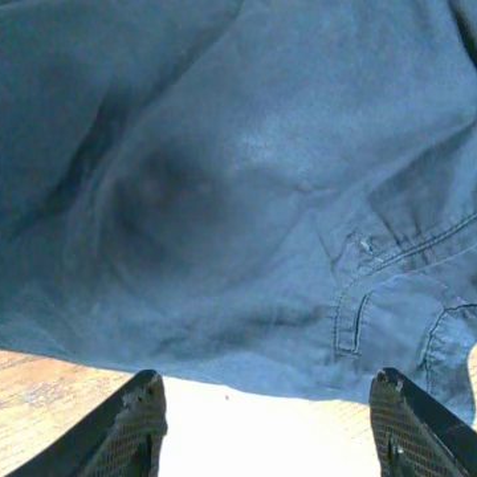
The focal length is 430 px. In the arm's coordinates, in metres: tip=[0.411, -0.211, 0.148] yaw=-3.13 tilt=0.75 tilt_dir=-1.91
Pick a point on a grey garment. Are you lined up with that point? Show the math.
Grey garment: pixel (256, 196)
Spot straight below the gripper: (184, 363)
Gap right in the image: about 0.033 m
Gap up in the image: about 0.091 m
Image right, in the arm's axes = (cos(yaw), sin(yaw)) = (cos(-3.13), sin(-3.13)) = (-1.000, -0.012)
Image up, in the arm's axes = (-sin(yaw), cos(yaw)) = (0.012, -1.000)
Move = gap right * image right + gap up * image up = 0.033 * (-1.000, -0.012) + 0.091 * (0.012, -1.000) = (-0.032, -0.091) m
Goal = tip + move = (0.411, -0.211) + (-0.032, -0.091) = (0.379, -0.302) m
Distance to move = sqrt((-0.032)^2 + (-0.091)^2) = 0.096 m
Lined up (within 0.02 m)? 0.096 >= 0.02, so no
